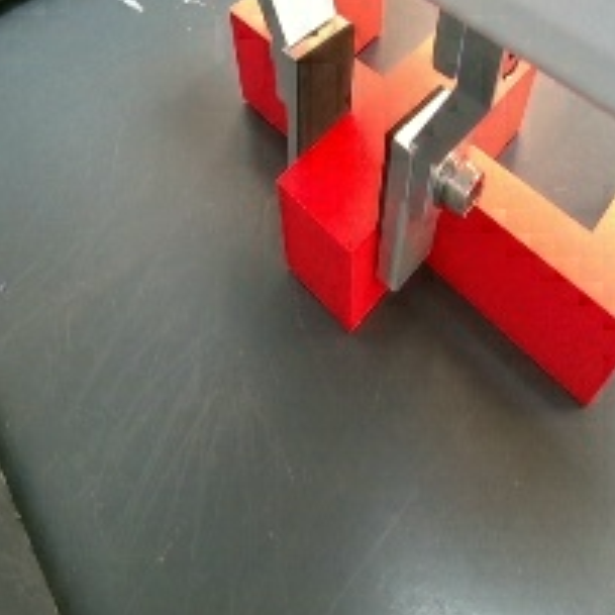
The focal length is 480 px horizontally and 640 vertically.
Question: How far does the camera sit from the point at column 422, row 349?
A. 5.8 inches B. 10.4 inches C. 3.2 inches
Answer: A

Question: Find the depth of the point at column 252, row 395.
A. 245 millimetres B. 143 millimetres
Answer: B

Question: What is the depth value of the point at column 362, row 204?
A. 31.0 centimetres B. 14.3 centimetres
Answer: B

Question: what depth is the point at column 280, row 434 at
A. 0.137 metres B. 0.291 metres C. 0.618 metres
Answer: A

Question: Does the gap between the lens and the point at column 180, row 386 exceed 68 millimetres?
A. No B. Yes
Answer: B

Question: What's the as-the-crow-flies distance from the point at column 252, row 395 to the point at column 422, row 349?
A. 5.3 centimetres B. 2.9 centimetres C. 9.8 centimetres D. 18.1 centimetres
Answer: A

